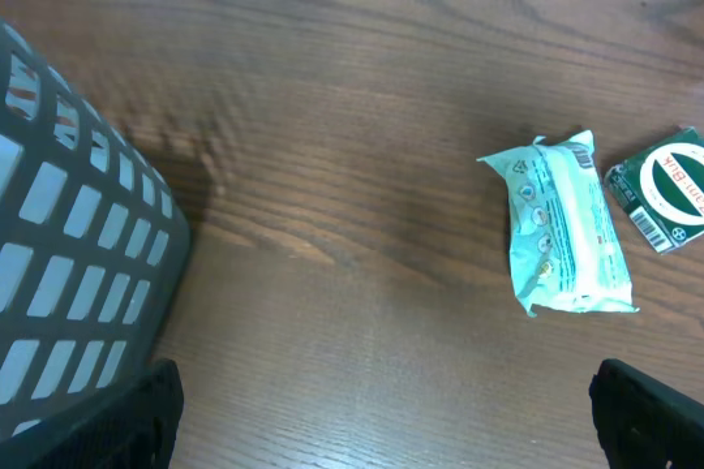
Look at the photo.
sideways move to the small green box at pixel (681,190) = right by 0.188 m
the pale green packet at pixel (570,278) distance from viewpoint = 0.247 m
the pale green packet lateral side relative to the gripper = right
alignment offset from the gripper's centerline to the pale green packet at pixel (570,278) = right by 0.109 m / down by 0.059 m
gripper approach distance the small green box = 0.180 m
